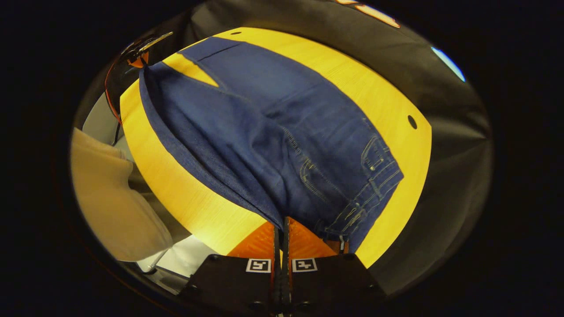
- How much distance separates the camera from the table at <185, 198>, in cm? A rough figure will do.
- 25 centimetres.
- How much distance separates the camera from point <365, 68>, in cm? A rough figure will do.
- 36 centimetres.
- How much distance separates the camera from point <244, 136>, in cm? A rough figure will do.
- 23 centimetres.
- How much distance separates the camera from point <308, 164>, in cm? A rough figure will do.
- 24 centimetres.
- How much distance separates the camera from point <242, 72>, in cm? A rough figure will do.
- 26 centimetres.
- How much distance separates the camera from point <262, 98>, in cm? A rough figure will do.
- 25 centimetres.
